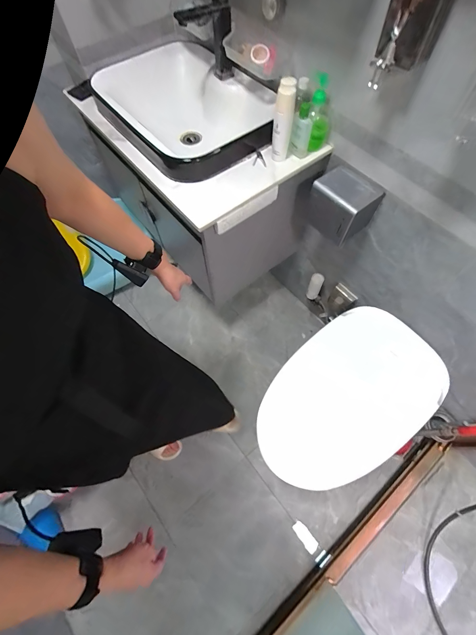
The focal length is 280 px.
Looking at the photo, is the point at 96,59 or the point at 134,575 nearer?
the point at 134,575

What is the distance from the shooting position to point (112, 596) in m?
1.006

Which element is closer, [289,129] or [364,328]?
[289,129]

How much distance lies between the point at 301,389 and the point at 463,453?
824 millimetres

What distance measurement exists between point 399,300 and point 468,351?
9.84 inches

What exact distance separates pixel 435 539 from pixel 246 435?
79.4 centimetres

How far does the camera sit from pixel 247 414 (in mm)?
1239

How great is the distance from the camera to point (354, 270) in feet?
3.422

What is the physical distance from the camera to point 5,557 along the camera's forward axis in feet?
1.061

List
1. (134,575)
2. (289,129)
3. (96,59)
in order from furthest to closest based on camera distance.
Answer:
(96,59) > (289,129) > (134,575)

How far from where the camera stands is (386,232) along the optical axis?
84.3cm

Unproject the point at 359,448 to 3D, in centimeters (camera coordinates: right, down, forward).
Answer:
(35.4, 38.1, 81.5)

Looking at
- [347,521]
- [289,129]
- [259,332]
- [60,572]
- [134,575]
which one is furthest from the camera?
[259,332]

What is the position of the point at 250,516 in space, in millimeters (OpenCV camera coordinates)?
(50, 776, 1090)

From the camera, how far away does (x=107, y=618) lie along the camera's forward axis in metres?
0.977

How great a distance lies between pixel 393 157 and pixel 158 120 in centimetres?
82.1

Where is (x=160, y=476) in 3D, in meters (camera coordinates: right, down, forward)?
(-0.321, 0.660, 1.161)

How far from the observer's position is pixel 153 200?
0.975 metres

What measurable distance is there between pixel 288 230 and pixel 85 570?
39.65 inches

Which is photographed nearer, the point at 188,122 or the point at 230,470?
the point at 188,122

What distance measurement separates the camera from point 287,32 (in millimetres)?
719

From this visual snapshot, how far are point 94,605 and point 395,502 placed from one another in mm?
1167

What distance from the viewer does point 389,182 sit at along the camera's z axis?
743 mm
